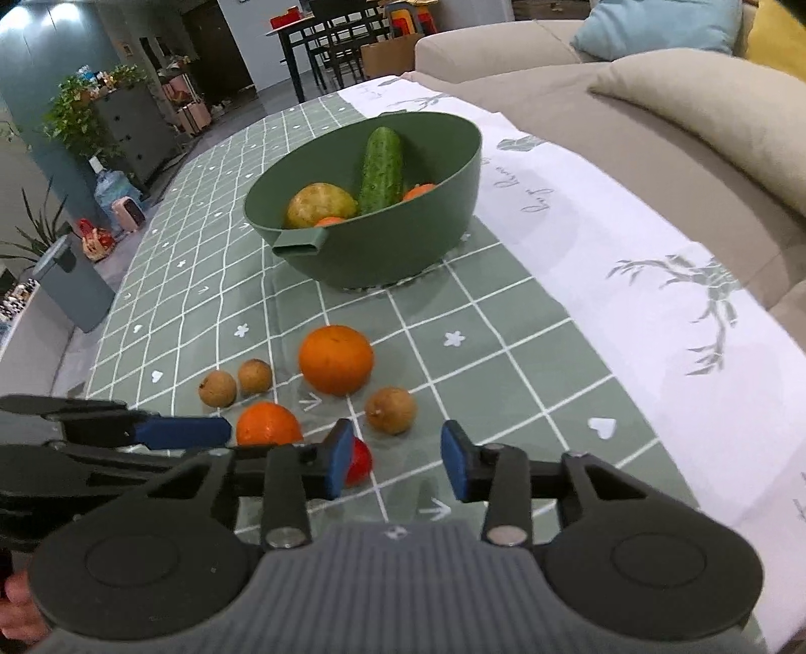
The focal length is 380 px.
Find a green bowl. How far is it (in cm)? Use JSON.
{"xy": [379, 248], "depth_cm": 22.6}
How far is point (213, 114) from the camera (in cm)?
376.0
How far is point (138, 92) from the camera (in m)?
2.25
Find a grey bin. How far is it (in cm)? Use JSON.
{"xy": [79, 307], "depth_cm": 118.0}
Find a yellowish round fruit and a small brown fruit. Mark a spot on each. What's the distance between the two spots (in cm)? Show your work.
Yellowish round fruit: at (253, 373), depth ≈ 23.5 cm
Small brown fruit: at (390, 409), depth ≈ 19.2 cm
Offset in the image plane ≈ 9.2 cm
Depth offset = 23.5 - 19.2 = 4.3 cm
Total distance = sqrt(offset in the image plane^2 + depth offset^2) = sqrt(9.2^2 + 4.3^2) = 10.2 cm
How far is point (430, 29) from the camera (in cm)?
201.0
